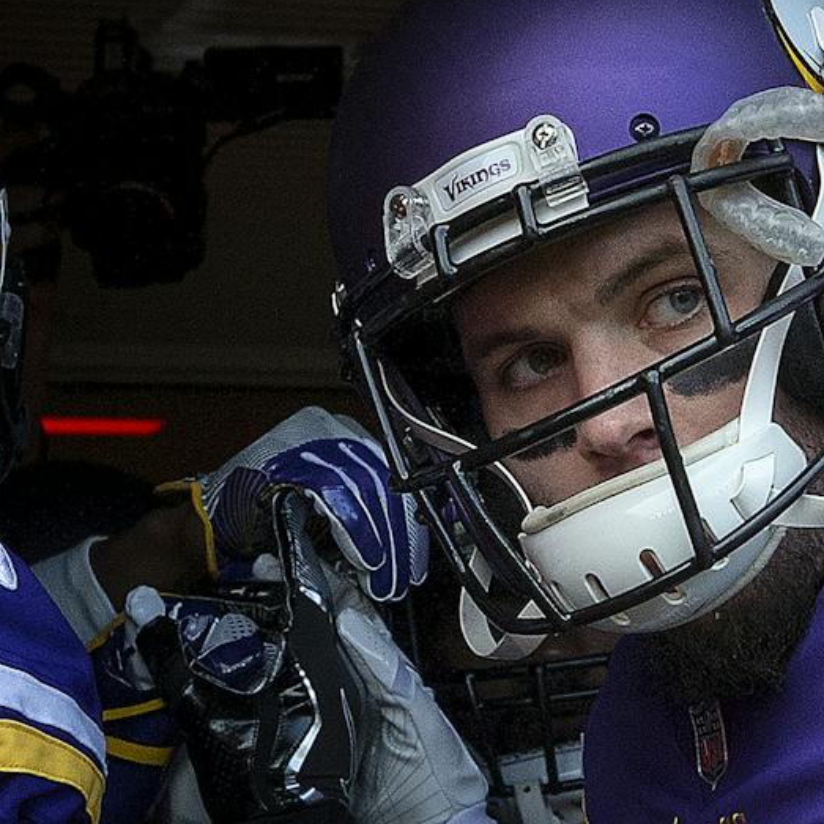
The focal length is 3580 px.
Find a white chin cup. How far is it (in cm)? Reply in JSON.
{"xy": [656, 527], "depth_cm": 130.3}
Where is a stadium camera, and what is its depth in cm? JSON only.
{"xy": [152, 141], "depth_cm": 279.4}
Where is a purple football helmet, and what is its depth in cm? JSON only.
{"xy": [577, 156], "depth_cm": 136.6}
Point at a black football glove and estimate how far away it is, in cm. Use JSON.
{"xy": [262, 703], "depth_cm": 171.4}
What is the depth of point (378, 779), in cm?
179.0
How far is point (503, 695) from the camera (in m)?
1.89
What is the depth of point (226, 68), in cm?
276.4
